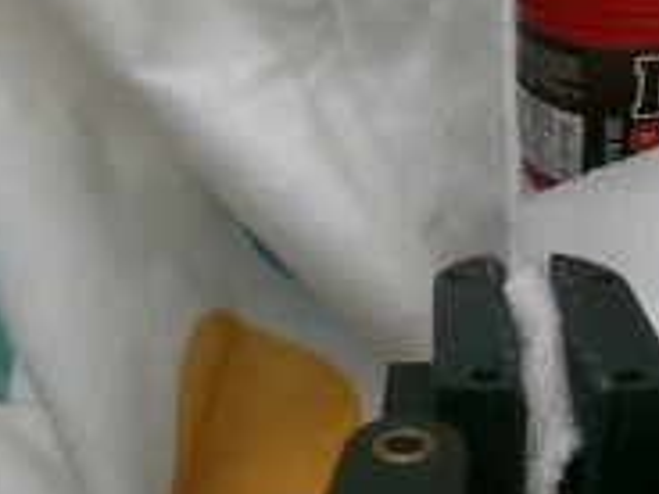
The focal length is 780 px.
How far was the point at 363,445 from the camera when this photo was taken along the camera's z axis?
0.232 feet

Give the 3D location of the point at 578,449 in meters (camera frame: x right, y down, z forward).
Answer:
(0.027, 0.022, 0.080)

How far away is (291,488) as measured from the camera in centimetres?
17.8

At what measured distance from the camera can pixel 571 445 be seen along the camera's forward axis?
80 millimetres

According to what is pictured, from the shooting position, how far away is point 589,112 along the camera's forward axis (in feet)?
0.650

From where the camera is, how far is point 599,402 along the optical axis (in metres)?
0.074

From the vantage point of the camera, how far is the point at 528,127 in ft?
0.723

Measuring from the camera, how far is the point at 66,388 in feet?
0.472

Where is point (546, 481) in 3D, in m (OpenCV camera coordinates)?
(0.023, 0.025, 0.080)

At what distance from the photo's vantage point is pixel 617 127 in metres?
0.198

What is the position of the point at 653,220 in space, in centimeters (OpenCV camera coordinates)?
(7.5, -0.6, 17.2)

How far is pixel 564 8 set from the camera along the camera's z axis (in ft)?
0.599
